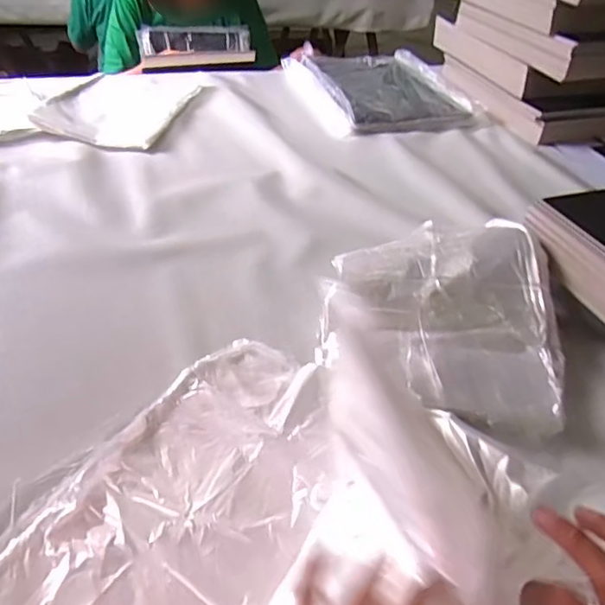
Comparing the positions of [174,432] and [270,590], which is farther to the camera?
[174,432]

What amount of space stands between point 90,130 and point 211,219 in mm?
317

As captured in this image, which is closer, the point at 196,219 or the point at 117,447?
the point at 117,447

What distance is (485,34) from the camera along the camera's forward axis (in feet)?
3.601

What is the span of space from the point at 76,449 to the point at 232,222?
383 mm

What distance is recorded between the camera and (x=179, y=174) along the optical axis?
854 mm

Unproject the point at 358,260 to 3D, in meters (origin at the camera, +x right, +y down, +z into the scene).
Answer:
(0.062, -0.046, 0.610)

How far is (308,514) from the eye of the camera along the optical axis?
1.386ft

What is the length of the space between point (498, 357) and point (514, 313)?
55 mm

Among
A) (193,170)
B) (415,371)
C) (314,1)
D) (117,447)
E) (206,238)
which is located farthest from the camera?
(314,1)

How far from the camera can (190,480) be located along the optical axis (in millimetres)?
446

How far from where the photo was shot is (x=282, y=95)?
1154mm

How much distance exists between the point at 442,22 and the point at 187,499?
46.05 inches

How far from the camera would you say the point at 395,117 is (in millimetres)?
1018

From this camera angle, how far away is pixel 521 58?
3.311ft

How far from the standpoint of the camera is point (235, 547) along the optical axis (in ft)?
1.330

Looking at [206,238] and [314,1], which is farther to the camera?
[314,1]

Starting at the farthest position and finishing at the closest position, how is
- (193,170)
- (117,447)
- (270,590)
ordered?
(193,170), (117,447), (270,590)

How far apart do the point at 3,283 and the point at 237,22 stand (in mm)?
1098

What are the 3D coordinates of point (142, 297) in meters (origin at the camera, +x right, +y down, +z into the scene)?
(-0.182, -0.005, 0.625)

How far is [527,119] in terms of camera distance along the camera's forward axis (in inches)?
39.02

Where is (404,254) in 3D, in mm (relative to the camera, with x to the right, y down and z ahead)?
(113, -53, 612)

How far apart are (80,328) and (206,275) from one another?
155 mm
